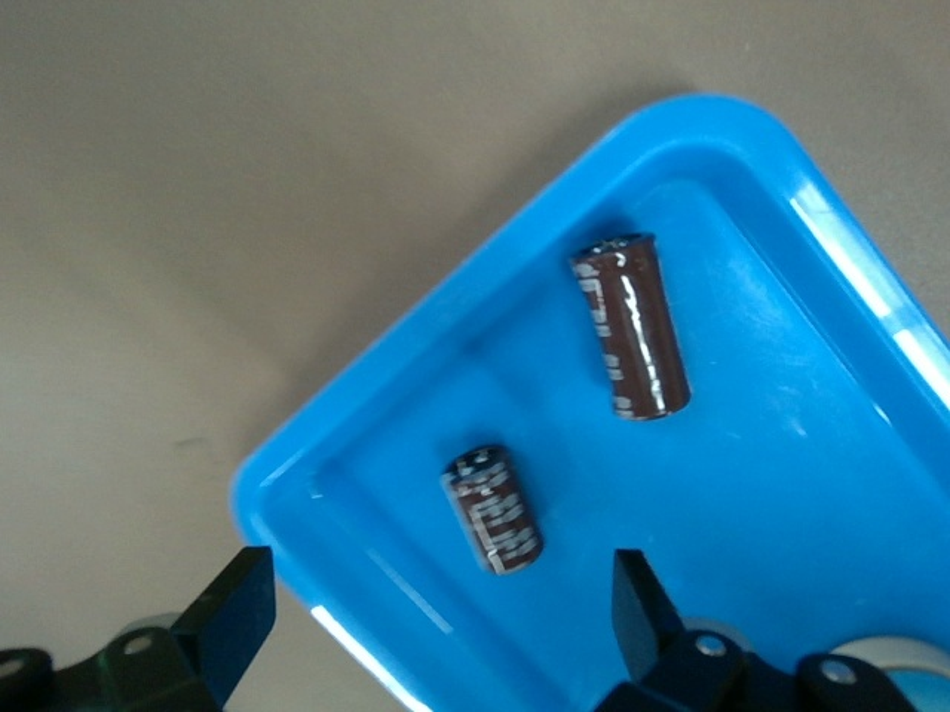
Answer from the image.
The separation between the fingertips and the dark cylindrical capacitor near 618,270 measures 10.9 centimetres.
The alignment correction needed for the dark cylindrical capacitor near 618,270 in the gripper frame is 5.5 centimetres right and 9.0 centimetres up.
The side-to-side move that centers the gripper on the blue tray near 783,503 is 13.3 centimetres right.
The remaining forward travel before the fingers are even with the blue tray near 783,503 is 6.7 centimetres.
